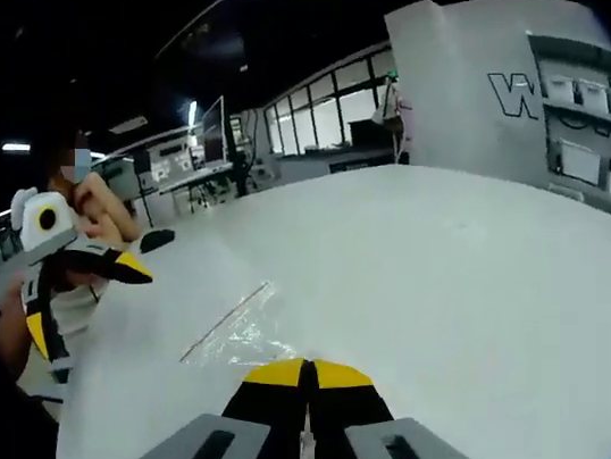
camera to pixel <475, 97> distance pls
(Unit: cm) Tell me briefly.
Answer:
It's about 172.2 cm away.
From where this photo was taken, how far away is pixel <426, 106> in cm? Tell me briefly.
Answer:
It's about 217.7 cm away.
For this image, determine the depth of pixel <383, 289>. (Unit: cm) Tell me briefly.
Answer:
Roughly 23.9 cm.
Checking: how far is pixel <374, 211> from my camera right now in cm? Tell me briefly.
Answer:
48.6 cm, roughly.
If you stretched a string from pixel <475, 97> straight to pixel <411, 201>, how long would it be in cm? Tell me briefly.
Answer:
That's roughly 233.1 cm.
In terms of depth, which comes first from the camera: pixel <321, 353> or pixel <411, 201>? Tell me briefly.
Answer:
Looks like pixel <321, 353>.
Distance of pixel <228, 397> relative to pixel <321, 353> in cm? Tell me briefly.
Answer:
I'd say 8.1 cm.
